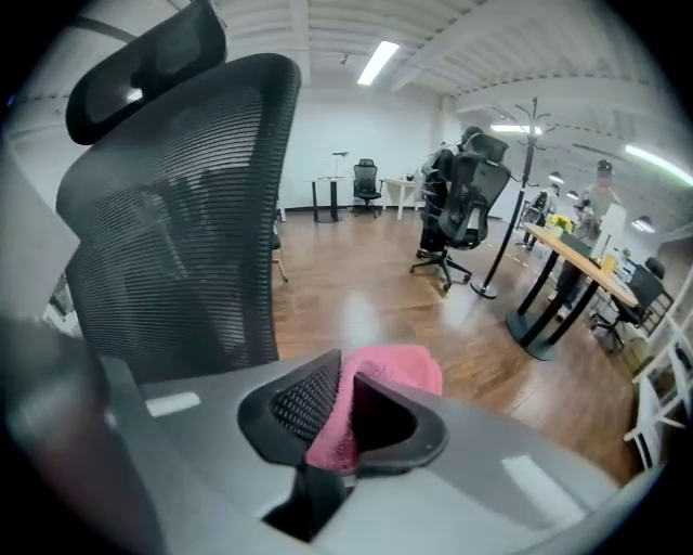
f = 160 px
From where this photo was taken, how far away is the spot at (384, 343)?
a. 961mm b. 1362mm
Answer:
a. 961mm
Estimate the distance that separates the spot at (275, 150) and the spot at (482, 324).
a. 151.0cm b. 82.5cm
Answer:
a. 151.0cm
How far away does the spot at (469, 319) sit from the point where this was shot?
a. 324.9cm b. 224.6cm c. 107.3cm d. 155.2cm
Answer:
c. 107.3cm
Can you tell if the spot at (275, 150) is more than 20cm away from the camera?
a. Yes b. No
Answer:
b. No
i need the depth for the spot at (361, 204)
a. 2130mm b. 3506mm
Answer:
b. 3506mm
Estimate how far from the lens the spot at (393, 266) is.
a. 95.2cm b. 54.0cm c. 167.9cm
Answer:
c. 167.9cm
